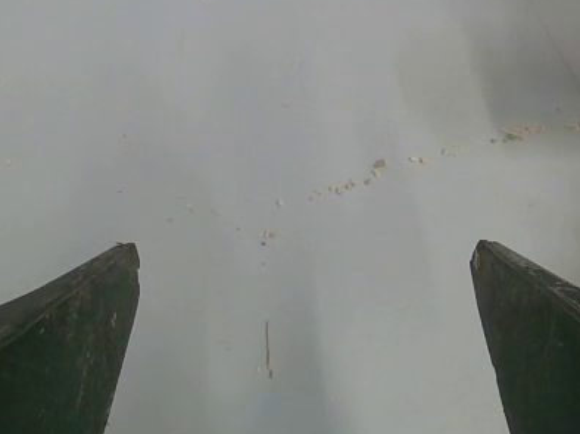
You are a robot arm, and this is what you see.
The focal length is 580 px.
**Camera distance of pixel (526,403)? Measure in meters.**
~0.114 m

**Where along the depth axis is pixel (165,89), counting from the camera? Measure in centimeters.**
~34.2 cm

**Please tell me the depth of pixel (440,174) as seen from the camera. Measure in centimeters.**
~29.3 cm

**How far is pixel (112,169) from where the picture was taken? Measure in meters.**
~0.308 m

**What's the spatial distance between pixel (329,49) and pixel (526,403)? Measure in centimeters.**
~28.0 cm

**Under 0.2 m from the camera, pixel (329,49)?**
no

